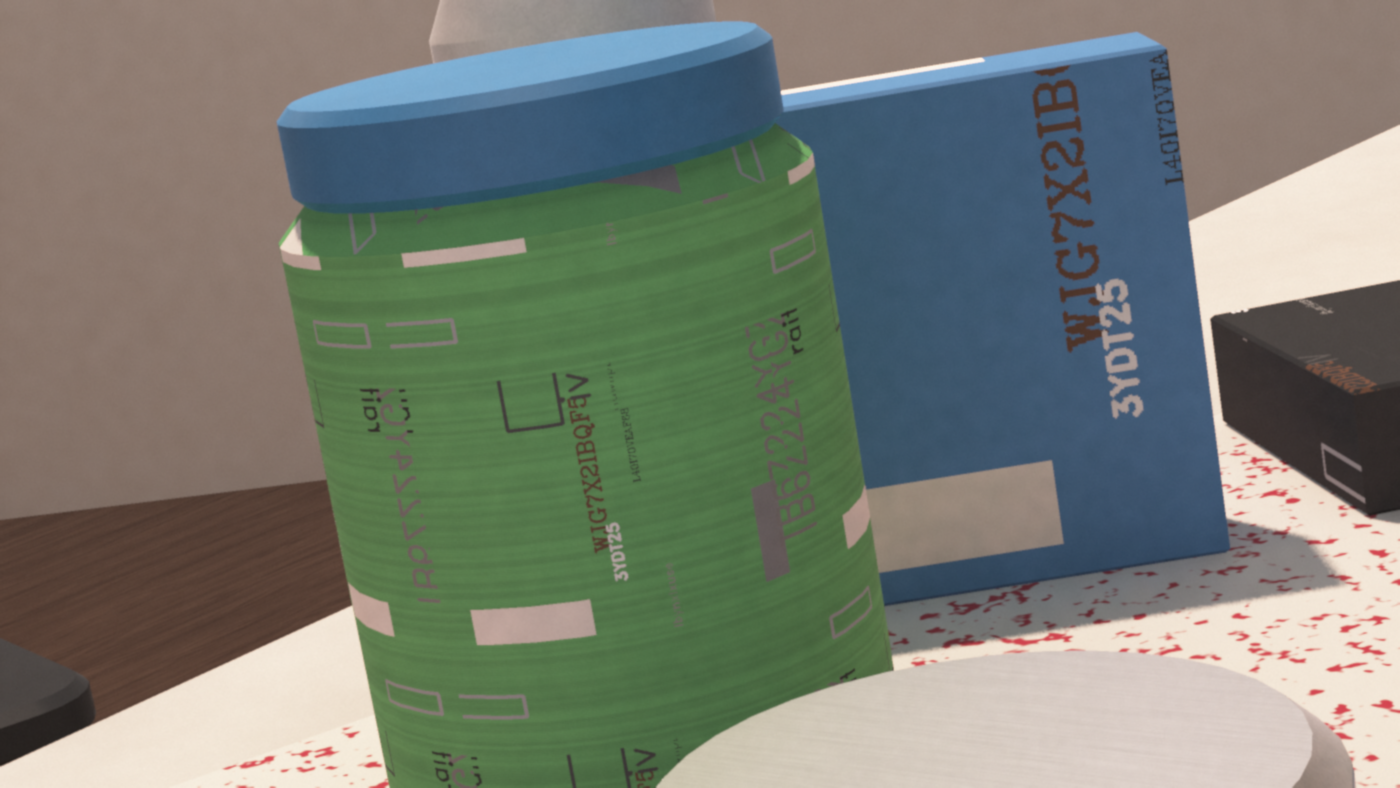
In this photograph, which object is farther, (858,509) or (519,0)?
(519,0)

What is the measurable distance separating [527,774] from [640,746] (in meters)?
0.017

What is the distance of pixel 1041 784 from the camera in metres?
0.293

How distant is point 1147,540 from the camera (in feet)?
1.568

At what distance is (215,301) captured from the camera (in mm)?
3806

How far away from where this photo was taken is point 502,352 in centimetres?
36.2

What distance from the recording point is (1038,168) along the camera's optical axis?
463mm

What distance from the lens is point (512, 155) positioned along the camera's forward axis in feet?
1.176

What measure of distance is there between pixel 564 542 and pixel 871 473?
0.393ft

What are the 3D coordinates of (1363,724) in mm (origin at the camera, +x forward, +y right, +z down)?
(388, 99, 49)

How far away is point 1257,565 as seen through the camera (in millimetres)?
469

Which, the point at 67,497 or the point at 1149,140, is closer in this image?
the point at 1149,140

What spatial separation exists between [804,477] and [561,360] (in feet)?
0.141

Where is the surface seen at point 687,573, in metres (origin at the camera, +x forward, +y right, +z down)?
(0.370, -0.002, 0.025)

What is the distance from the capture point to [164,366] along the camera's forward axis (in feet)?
12.608

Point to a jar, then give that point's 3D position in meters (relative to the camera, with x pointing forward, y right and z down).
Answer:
(579,404), at (0.363, -0.017, 0.001)

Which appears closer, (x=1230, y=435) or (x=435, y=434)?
(x=435, y=434)

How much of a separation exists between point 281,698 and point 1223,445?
0.203 m
